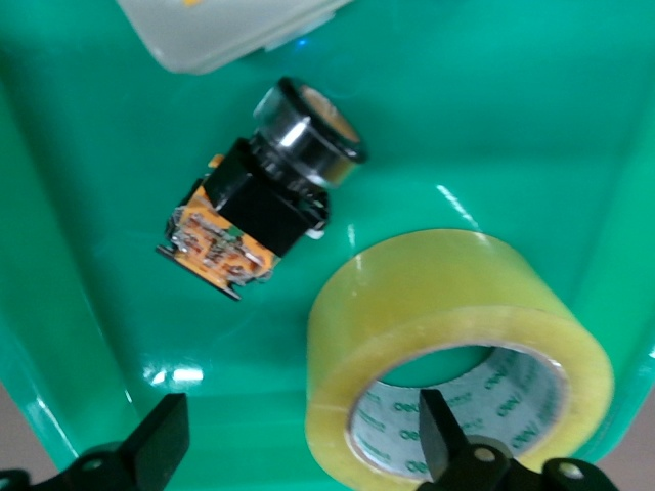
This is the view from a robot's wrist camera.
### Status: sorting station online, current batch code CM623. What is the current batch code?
CM623

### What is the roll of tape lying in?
In a plastic tray

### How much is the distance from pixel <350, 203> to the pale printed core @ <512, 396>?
Around 0.114 m

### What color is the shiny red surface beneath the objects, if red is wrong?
Green

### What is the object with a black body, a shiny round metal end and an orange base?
It looks like an electrical push-button switch.

